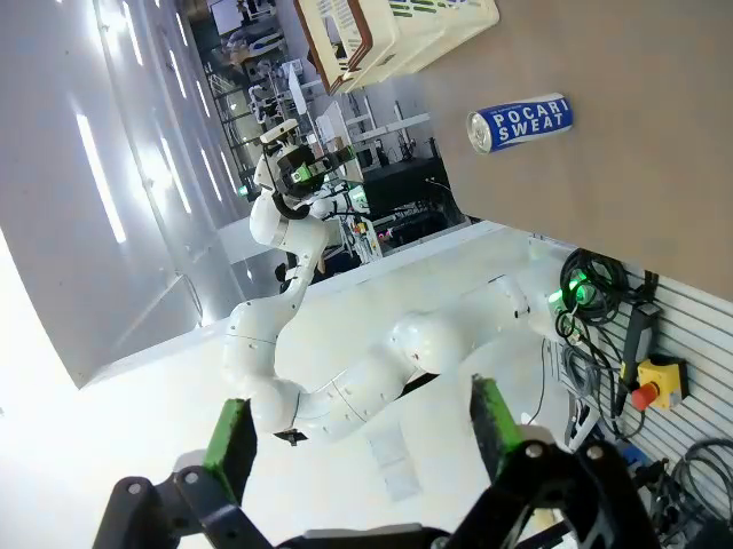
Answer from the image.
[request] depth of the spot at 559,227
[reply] Roughly 545 millimetres.
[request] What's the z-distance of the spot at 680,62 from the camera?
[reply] Its depth is about 268 millimetres.
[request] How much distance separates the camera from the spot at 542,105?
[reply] It's 428 millimetres away.
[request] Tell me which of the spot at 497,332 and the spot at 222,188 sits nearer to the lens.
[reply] That's the spot at 497,332.
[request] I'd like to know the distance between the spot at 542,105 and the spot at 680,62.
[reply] Best guess: 185 millimetres.
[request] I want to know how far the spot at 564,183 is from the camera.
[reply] It's about 505 millimetres away.
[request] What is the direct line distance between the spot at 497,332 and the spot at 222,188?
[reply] Just about 5192 millimetres.
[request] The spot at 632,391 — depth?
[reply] Approximately 509 millimetres.
